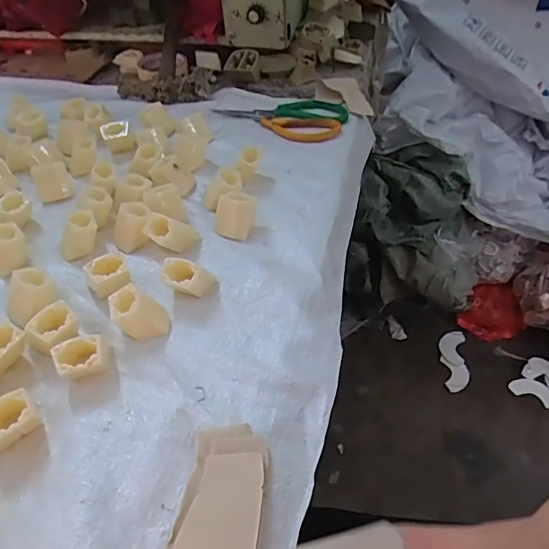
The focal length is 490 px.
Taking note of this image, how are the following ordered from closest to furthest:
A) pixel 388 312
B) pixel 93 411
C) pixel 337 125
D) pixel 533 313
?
1. pixel 93 411
2. pixel 337 125
3. pixel 533 313
4. pixel 388 312

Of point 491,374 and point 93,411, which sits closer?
point 93,411

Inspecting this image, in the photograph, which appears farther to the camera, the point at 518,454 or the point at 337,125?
the point at 518,454

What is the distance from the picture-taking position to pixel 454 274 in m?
1.201

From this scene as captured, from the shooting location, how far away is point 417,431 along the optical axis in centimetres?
111.2

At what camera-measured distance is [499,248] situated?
4.084 feet

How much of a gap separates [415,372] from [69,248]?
968 millimetres

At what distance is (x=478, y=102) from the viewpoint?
1.219m

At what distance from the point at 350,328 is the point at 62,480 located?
3.469 ft

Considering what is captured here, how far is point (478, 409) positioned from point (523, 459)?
0.140m

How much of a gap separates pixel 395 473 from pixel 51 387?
0.874m

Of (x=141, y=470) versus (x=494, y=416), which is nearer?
(x=141, y=470)

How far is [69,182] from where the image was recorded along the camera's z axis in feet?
1.909

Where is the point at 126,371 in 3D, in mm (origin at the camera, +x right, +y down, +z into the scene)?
(-116, 76, 384)

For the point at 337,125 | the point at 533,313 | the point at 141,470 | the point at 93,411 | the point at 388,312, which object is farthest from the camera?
the point at 388,312

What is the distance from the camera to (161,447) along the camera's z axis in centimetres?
33.4

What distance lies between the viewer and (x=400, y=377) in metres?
1.214

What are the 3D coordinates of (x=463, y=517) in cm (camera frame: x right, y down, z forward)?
(38.6, 49.6, 100.2)

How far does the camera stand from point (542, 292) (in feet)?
3.940

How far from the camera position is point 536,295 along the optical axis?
1.236 metres

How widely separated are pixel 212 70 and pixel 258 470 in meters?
0.680

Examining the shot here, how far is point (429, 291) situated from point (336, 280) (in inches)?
28.31

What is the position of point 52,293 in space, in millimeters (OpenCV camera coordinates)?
(-192, 16, 424)
